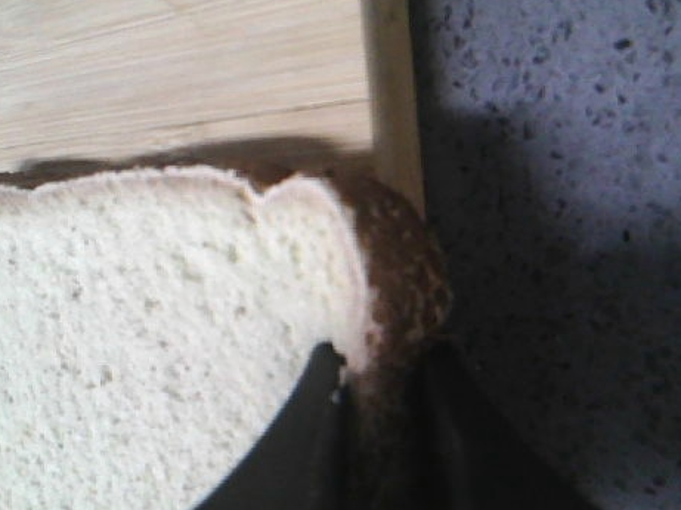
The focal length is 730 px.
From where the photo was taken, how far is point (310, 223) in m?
0.12

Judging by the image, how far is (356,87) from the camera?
13.3 centimetres

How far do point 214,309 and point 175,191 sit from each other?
2.3cm

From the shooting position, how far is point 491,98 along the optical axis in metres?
0.14

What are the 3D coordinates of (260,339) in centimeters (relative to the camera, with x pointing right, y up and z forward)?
(-1.4, -1.4, 12.7)

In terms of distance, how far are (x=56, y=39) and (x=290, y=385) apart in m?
0.11

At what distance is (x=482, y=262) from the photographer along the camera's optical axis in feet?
0.46

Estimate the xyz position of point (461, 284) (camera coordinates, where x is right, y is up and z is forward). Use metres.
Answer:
(0.024, -0.006, 0.143)

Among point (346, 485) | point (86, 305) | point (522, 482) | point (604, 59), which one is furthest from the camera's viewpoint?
point (86, 305)

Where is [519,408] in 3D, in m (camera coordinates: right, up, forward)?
(0.034, -0.029, 0.140)

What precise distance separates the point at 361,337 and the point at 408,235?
0.02 meters

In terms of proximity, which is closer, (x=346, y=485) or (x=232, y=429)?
(x=346, y=485)

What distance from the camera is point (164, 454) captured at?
147 millimetres

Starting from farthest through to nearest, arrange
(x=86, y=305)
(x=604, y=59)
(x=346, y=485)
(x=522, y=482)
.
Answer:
(x=86, y=305)
(x=604, y=59)
(x=346, y=485)
(x=522, y=482)

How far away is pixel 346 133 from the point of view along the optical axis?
0.445 ft

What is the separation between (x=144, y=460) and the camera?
151 millimetres

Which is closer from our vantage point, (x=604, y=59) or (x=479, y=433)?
(x=479, y=433)

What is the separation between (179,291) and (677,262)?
0.288ft

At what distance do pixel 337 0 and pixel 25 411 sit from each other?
115 mm

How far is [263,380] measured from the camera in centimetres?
12.8

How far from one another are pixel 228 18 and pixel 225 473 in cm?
8.9

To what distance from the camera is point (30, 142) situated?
19.2cm

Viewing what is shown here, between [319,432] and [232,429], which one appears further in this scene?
[232,429]
